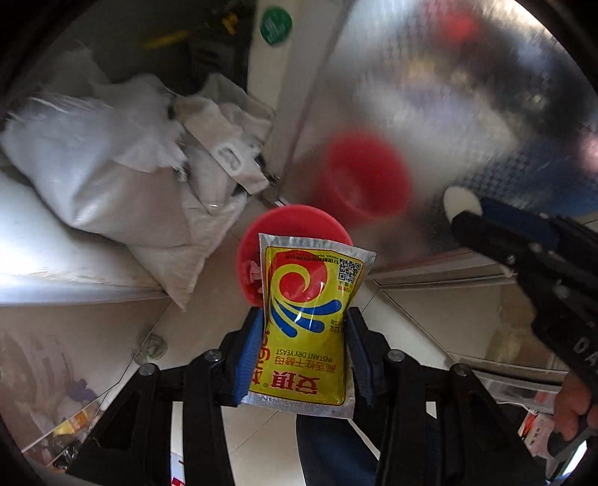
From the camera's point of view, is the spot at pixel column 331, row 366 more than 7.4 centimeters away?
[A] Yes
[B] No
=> A
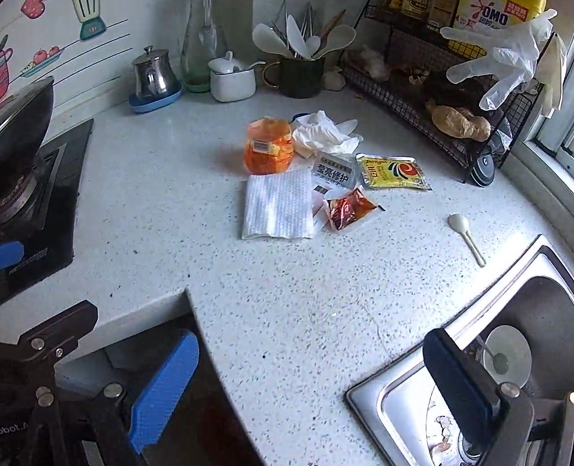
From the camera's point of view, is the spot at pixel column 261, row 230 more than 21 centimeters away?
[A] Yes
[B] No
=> A
